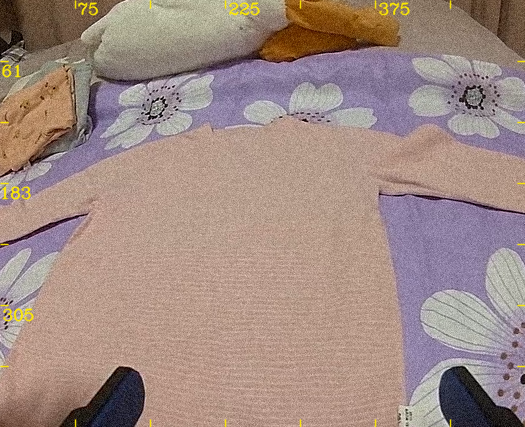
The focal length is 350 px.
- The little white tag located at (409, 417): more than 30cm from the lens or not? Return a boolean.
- false
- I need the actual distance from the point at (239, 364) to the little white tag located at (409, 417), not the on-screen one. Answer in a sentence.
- The vector from the point at (239, 364) to the little white tag located at (409, 417) has a length of 13.5cm.
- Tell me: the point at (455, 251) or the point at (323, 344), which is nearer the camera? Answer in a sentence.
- Between the point at (455, 251) and the point at (323, 344), the lens is nearest to the point at (323, 344).
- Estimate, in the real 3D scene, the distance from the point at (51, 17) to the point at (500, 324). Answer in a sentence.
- The distance separating the point at (51, 17) and the point at (500, 324) is roughly 193.2cm.
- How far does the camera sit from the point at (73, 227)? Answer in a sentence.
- The depth at the point at (73, 227) is 44.1cm.
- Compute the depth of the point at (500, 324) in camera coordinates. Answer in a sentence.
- The camera sees the point at (500, 324) at a depth of 23.7cm.
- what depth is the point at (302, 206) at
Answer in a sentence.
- The distance between the lens and the point at (302, 206) is 38.5cm.
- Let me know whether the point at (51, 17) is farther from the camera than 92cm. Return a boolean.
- true
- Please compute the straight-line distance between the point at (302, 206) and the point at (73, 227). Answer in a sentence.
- The real-world distance between the point at (302, 206) and the point at (73, 227) is approximately 31.2cm.
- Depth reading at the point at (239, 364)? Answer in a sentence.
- The camera is separated from the point at (239, 364) by 25.5cm.
